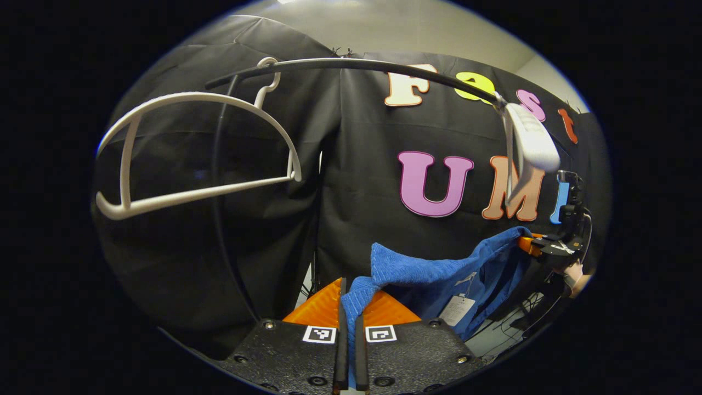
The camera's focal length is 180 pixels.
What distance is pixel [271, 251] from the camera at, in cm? 57 centimetres.
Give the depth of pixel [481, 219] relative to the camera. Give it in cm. 57 centimetres.
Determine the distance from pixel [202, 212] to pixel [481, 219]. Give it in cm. 95 centimetres.
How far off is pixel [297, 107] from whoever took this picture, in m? 0.58 metres.
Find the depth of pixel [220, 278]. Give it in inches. 14 inches.
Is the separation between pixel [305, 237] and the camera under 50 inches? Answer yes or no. Yes.
